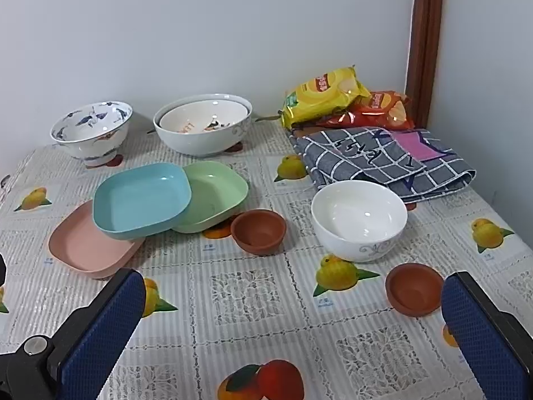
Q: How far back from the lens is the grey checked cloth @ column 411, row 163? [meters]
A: 0.571 m
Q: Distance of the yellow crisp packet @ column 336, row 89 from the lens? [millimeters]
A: 675 mm
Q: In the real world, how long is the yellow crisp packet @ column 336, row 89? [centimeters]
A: 16.8 cm
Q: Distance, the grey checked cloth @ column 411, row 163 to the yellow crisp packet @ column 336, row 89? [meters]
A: 0.216 m
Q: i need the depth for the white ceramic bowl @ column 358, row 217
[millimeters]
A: 471 mm
